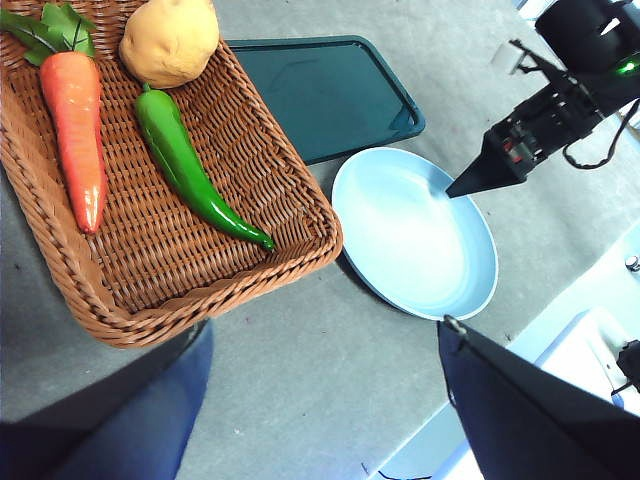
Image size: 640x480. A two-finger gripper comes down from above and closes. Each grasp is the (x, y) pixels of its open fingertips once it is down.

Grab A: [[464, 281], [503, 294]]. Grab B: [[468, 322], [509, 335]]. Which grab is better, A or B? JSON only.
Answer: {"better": "A", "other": "slips"}

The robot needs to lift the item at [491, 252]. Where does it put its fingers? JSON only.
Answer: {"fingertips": [[466, 267], [506, 285]]}

